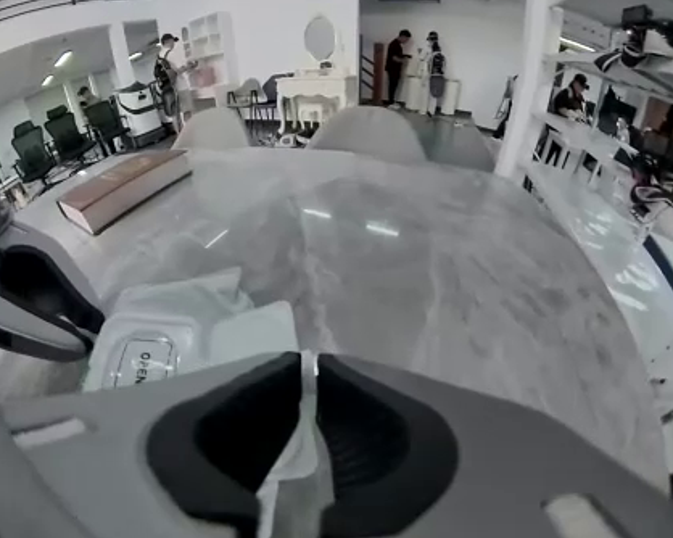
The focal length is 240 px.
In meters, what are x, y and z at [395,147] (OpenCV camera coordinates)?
(0.167, -0.326, 0.604)

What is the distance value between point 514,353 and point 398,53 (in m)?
5.807

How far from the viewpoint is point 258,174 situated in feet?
1.306

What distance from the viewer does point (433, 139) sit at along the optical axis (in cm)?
311.1

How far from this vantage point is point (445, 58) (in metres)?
3.623

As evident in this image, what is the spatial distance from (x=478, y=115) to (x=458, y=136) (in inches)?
80.68

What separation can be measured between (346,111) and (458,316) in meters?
0.662

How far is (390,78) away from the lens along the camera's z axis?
4.220 m

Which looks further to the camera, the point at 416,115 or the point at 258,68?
the point at 416,115

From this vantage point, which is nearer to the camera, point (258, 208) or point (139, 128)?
point (258, 208)

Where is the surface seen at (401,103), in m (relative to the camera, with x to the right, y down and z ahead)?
(1.594, -3.716, 4.744)

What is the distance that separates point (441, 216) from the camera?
30.6 cm

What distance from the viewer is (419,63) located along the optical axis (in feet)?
12.949

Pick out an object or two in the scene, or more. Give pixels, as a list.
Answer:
- oval lid [140, 368]

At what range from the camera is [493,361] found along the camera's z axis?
6.78 inches

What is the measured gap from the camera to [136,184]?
1.016ft

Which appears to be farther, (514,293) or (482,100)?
(482,100)

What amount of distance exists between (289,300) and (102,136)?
470.3 cm
